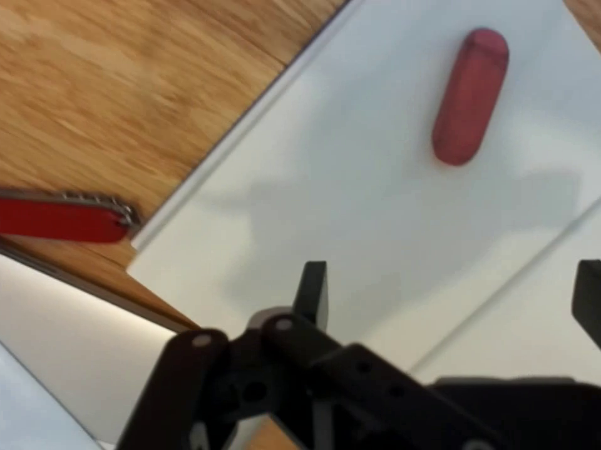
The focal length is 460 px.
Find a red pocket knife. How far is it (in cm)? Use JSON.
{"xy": [41, 216], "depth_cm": 22.5}
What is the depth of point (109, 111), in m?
0.226
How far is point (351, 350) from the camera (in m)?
0.097
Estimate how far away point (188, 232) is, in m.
0.242
